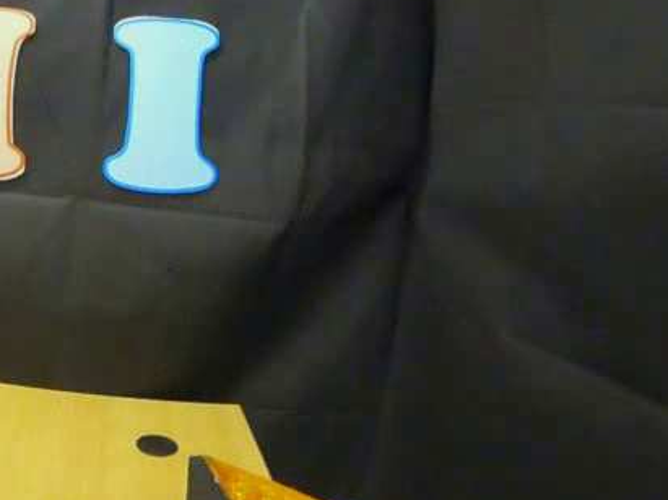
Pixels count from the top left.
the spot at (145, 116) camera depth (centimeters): 69.1
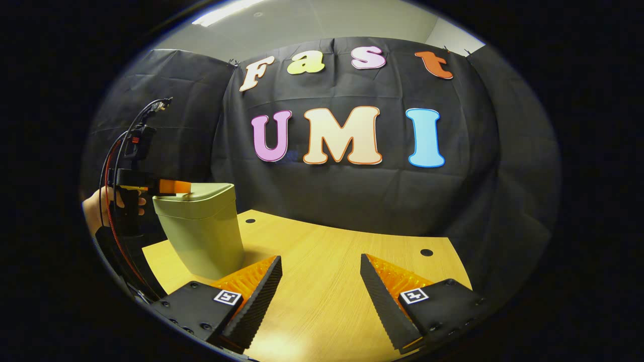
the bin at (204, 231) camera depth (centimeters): 28.0
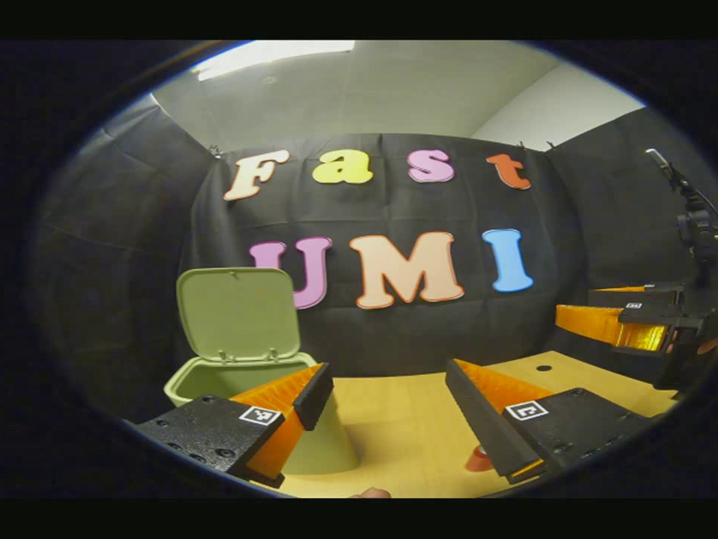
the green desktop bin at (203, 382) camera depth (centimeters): 28.5
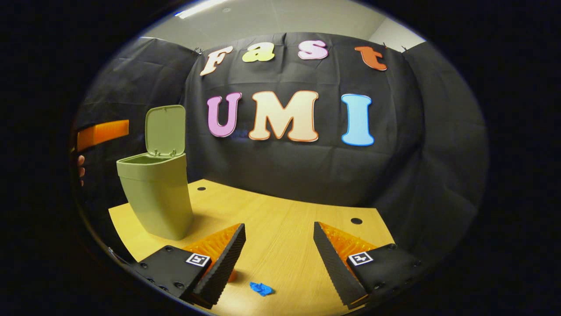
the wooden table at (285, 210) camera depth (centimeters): 61.4
